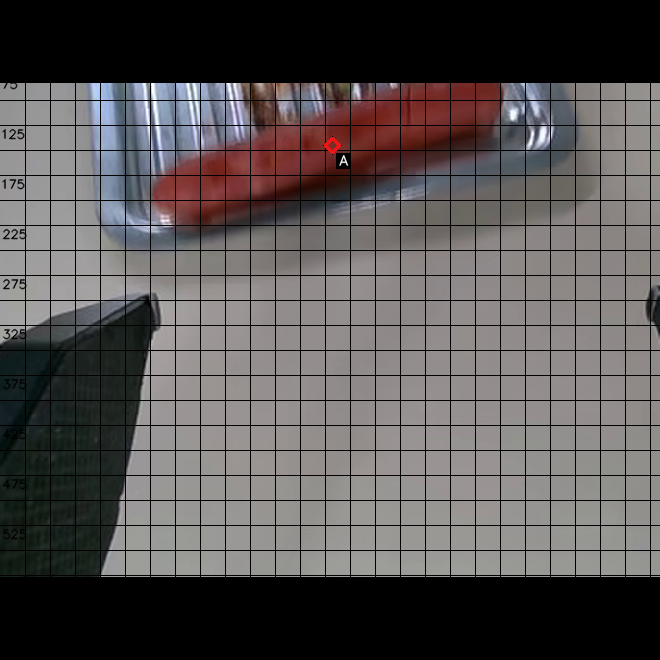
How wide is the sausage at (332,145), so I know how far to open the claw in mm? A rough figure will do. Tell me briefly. 21 millimeters
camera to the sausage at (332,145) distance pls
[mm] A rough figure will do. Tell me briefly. The depth is 204 millimeters.
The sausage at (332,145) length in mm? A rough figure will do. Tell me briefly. I make the sausage at (332,145) about 105 millimeters.
